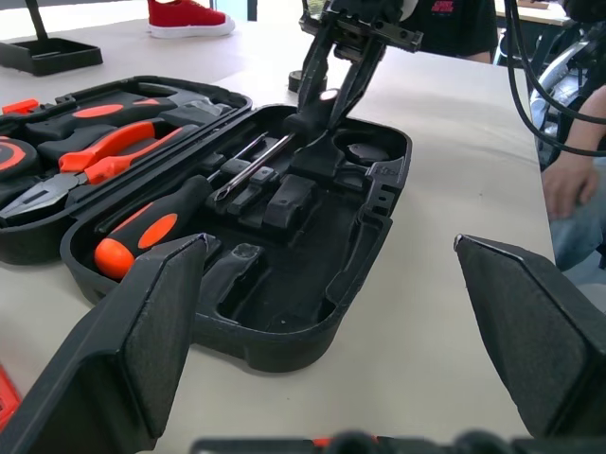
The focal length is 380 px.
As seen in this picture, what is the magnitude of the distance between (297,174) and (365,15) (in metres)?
0.120

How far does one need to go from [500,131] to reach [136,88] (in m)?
0.389

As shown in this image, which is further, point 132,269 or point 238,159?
point 238,159

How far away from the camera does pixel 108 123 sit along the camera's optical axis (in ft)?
0.962

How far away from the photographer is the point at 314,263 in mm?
204

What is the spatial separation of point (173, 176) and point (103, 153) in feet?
0.189

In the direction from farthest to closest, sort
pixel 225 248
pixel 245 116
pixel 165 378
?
pixel 245 116
pixel 225 248
pixel 165 378

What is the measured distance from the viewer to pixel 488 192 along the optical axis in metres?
0.299

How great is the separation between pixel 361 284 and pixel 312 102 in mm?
176

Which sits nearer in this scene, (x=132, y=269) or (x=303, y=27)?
(x=132, y=269)

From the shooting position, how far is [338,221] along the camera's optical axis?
0.777 feet

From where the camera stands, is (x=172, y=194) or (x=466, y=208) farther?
(x=466, y=208)

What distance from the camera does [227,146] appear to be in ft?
0.941

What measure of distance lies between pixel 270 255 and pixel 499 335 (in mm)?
140

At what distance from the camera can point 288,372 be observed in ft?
0.518

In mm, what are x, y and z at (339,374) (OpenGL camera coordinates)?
(16, -62, -160)

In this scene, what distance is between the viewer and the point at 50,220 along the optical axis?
18.8 cm

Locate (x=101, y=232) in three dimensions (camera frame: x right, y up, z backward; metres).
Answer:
(-0.103, -0.002, -0.192)

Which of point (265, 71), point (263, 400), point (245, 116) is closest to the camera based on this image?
point (263, 400)

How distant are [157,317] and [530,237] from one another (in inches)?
10.19

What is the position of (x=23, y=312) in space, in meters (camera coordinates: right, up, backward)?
(-0.130, -0.039, -0.172)

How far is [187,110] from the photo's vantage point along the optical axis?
1.083 ft

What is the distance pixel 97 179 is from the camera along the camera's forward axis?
0.225 metres
